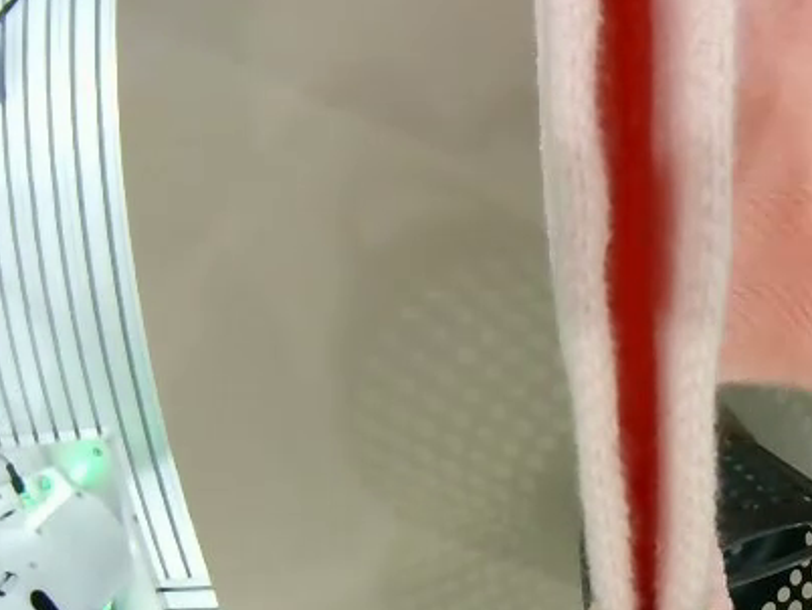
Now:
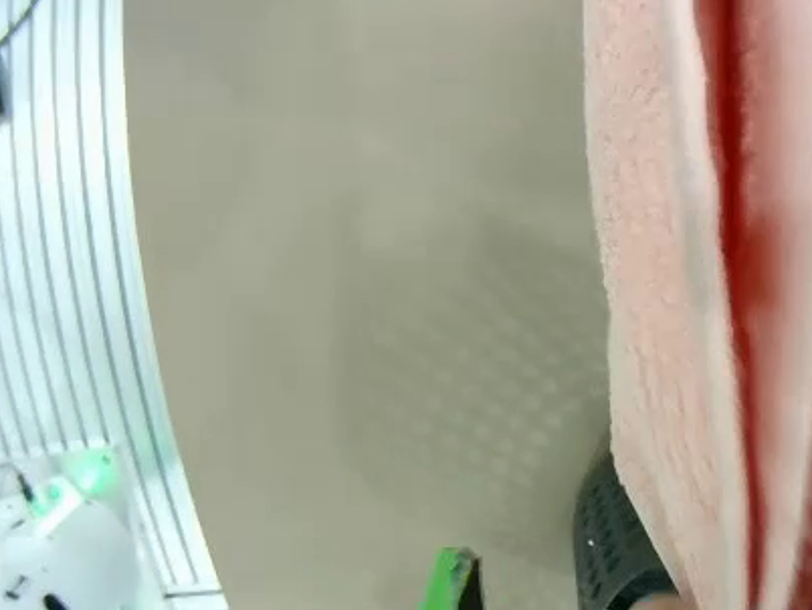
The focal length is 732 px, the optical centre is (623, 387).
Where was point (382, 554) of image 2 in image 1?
[379, 557]
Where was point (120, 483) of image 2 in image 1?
[112, 475]
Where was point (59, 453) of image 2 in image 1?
[50, 443]
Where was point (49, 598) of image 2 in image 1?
[36, 595]
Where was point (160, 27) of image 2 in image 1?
[155, 3]
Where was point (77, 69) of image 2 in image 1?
[73, 47]
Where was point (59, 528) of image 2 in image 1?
[49, 520]
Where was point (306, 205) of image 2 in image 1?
[304, 192]
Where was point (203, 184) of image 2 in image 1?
[196, 169]
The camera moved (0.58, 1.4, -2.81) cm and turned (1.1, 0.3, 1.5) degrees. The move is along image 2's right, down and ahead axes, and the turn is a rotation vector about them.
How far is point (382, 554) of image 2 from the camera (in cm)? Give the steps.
Match in image 1: (379, 557)
Lens distortion: too large to triangulate
Depth ≈ 60.9 cm
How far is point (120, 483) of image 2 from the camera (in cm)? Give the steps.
Match in image 1: (112, 475)
Lens distortion: too large to triangulate
Depth ≈ 65.1 cm
